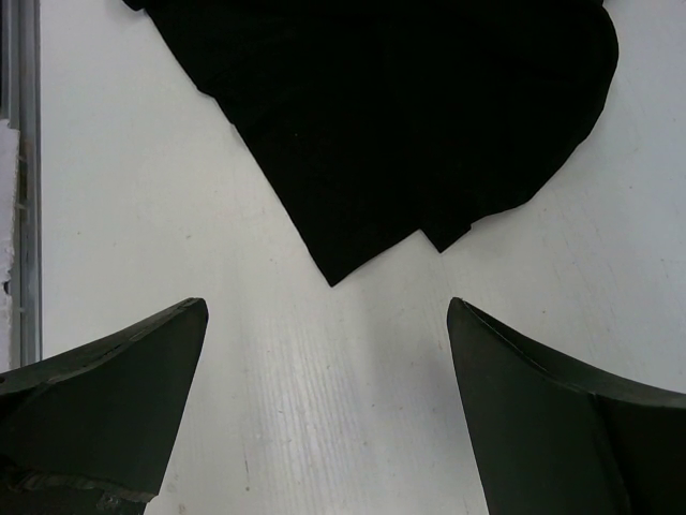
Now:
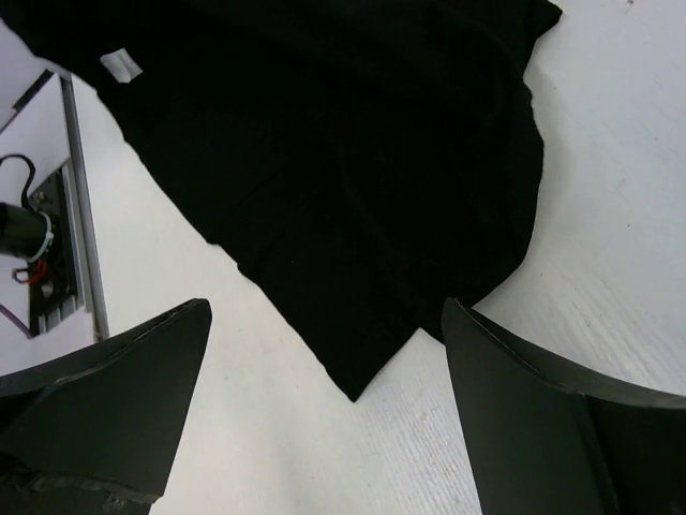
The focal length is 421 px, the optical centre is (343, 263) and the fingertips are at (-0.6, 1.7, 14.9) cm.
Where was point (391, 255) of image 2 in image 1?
[415, 154]
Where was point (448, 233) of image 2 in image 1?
[476, 150]
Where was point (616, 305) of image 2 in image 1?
[602, 250]
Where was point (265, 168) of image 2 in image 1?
[287, 31]
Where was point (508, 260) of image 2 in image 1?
[522, 192]
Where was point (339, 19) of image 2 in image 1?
out of view
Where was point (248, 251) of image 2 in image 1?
[245, 111]
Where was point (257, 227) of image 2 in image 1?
[264, 90]
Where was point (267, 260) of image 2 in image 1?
[268, 125]
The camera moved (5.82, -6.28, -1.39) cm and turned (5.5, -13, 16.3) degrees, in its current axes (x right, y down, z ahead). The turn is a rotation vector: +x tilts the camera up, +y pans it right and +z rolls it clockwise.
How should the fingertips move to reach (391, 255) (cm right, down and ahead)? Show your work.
In image 1: (415, 154)
Lens distortion: small
Without the rotation = (415, 154) rotated by (-5.5, 13, -16.3) degrees = (485, 161)
Parallax in x = 485 - 391 = 94 px
Pixels from centre = 485 - 343 = 142 px
Depth = (focal length * move right - pixels from centre * move ahead) / parallax = (421 * 5.82 - 142 * (-1.39)) / 94 = (2450.22 - (-197.38)) / 94 = 2647.6 / 94 = 28.2 cm
Right of the camera = (x - centre x) * depth / focal length = (391 - 343) * 28.2 / 421 = 3.2 cm
Down from the camera = (y - centre y) * depth / focal length = (255 - 263) * 28.2 / 421 = -0.5 cm
Offset = (right, down, depth) - fingertips = (3.2, -0.5, 28.2) - (-0.6, 1.7, 14.9) = (3.8, -2.2, 13.3) cm
Between the fingers? no
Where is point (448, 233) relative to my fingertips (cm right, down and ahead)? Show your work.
In image 1: (476, 150)
Lens distortion: small
Without the rotation = (476, 150) rotated by (-5.5, 13, -16.3) degrees = (549, 135)
Parallax in x = 549 - 448 = 101 px
Pixels from centre = 549 - 343 = 206 px
Depth = (focal length * move right - pixels from centre * move ahead) / parallax = (421 * 5.82 - 206 * (-1.39)) / 101 = (2450.22 - (-286.34)) / 101 = 2736.56 / 101 = 27.1 cm
Right of the camera = (x - centre x) * depth / focal length = (448 - 343) * 27.1 / 421 = 6.8 cm
Down from the camera = (y - centre y) * depth / focal length = (233 - 263) * 27.1 / 421 = -1.9 cm
Offset = (right, down, depth) - fingertips = (6.8, -1.9, 27.1) - (-0.6, 1.7, 14.9) = (7.4, -3.6, 12.2) cm
Between the fingers? no
